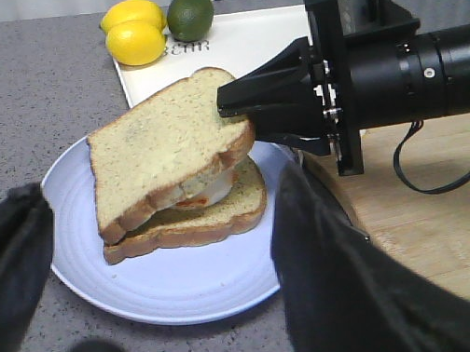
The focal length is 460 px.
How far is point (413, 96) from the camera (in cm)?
27.3
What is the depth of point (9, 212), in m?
0.09
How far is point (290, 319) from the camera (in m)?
0.10
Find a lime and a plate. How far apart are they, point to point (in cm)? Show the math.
Lime: at (190, 13), depth: about 62.2 cm
Plate: at (152, 277), depth: about 34.0 cm
Offset in the image plane: about 26.2 cm
Depth offset = 62.2 - 34.0 = 28.2 cm
Straight-line distance = sqrt(offset in the image plane^2 + depth offset^2) = sqrt(26.2^2 + 28.2^2) = 38.5 cm
